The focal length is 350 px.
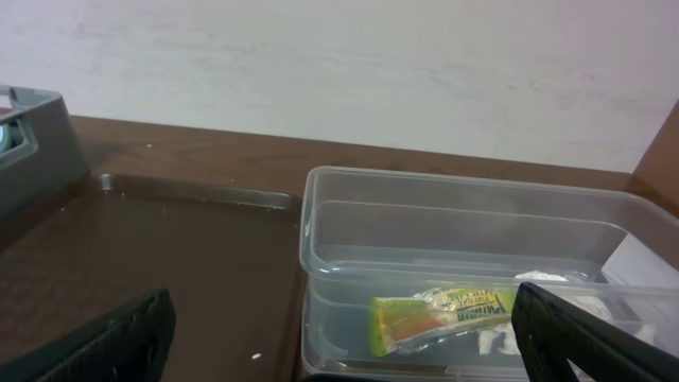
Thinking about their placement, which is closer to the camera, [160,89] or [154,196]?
[154,196]

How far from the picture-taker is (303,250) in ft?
0.722

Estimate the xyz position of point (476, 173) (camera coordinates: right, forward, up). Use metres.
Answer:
(0.232, 0.567, 0.026)

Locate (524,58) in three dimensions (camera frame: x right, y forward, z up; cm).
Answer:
(30.2, 54.8, 21.0)

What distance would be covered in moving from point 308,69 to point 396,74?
0.474ft

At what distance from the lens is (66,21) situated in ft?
1.746

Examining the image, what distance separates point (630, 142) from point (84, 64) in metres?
0.959

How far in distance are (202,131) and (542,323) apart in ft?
1.983

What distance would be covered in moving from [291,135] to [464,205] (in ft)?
1.214

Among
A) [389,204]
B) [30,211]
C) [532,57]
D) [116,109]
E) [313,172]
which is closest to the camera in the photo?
[313,172]

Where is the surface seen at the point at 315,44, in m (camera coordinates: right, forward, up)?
(-0.033, 0.543, 0.230)

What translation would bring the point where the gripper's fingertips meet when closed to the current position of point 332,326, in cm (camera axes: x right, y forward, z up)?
(-0.3, 17.5, -7.3)

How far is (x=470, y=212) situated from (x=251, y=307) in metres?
0.222

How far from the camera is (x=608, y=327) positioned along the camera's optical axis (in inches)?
2.69

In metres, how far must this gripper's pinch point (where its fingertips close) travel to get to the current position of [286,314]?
0.205

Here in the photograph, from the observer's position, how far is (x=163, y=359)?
93mm

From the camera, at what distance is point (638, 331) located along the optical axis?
0.255 m

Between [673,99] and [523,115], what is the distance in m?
0.243

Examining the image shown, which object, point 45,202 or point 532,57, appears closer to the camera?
point 45,202

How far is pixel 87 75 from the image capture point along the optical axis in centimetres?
57.3

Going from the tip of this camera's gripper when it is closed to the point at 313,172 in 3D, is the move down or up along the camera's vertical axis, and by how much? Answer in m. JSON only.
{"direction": "up", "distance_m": 0.049}

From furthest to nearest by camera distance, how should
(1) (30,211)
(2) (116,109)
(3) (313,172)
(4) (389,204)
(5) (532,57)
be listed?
(2) (116,109)
(5) (532,57)
(1) (30,211)
(4) (389,204)
(3) (313,172)

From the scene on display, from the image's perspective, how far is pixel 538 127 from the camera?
0.605 metres

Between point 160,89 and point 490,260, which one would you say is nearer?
point 490,260

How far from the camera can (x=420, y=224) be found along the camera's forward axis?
34.8 cm

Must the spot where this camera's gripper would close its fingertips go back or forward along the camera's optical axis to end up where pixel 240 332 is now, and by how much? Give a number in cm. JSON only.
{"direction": "forward", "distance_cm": 17.2}

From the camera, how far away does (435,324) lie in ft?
0.871
